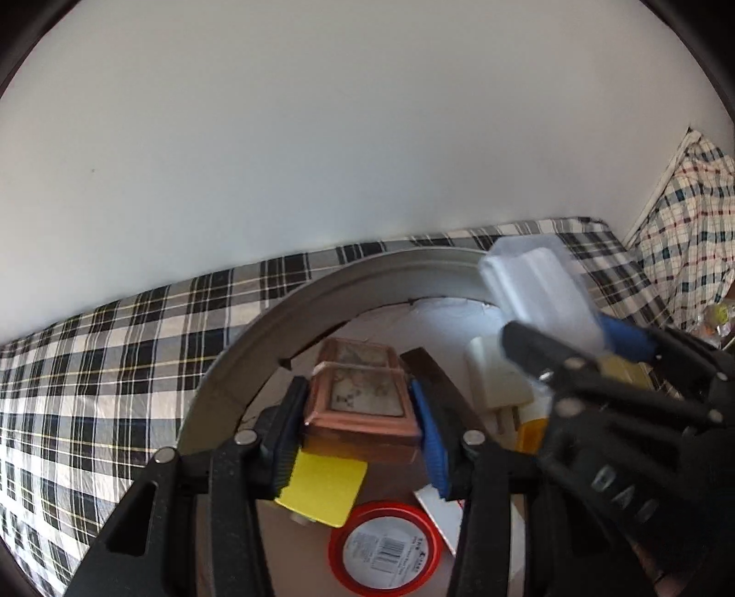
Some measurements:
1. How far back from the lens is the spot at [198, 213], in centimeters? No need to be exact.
That's 19cm.
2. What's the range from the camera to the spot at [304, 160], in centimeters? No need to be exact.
Estimated at 18cm.
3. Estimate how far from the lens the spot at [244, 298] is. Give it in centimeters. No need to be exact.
24cm or so.
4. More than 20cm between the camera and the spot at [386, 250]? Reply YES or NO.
YES
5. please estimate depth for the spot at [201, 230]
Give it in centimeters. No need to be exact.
About 20cm.
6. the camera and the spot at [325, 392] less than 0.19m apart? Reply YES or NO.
YES
